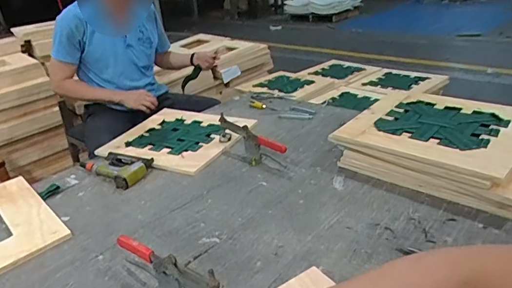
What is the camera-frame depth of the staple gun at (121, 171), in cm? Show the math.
Opposite edges: (79, 165), (146, 174)
Actual size across the line of sight ~ 21.4 cm
Apparent size = sqrt((146 - 79)**2 + (174 - 165)**2) = 68 px
Focal length ~ 380 px
Depth = focal length * actual size / apparent size = 380 * 21.4 / 68 = 119.6 cm
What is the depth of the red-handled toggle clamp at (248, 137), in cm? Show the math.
Opposite edges: (218, 118), (284, 153)
Actual size across the line of sight ~ 23.1 cm
Apparent size = sqrt((284 - 218)**2 + (153 - 118)**2) = 75 px
Depth = focal length * actual size / apparent size = 380 * 23.1 / 75 = 117.0 cm
